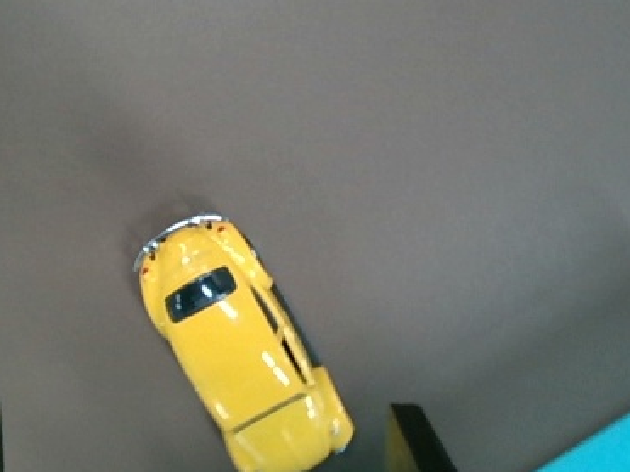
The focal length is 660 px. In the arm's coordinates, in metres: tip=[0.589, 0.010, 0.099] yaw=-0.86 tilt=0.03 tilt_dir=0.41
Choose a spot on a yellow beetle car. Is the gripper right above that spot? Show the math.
Yellow beetle car: pixel (211, 296)
Going straight down, the gripper lands at: (209, 330)
Gap right in the picture ≈ 0.001 m
Gap up in the picture ≈ 0.012 m
Picture right, in the arm's axes = (cos(yaw), sin(yaw)) = (cos(-0.86), sin(-0.86)) = (0.652, -0.758)
Picture up, in the arm's axes = (-sin(yaw), cos(yaw)) = (0.758, 0.652)
Move = gap right * picture right + gap up * picture up = 0.001 * (0.652, -0.758) + 0.012 * (0.758, 0.652) = (0.010, 0.007) m
Goal = tip + move = (0.589, 0.010) + (0.010, 0.007) = (0.599, 0.017) m
Distance to move = sqrt(0.010^2 + 0.007^2) = 0.012 m
Lined up (within 0.02 m)? 0.012 < 0.02, so yes
